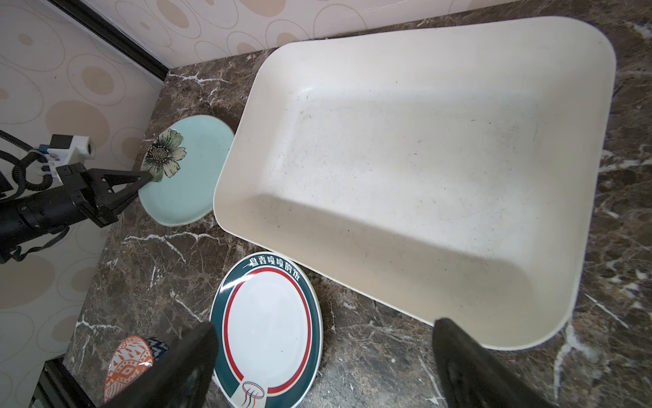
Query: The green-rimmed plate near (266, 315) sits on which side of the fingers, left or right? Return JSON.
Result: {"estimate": "left"}
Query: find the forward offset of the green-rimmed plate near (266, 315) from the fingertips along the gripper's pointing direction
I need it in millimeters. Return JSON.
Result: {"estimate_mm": 152}
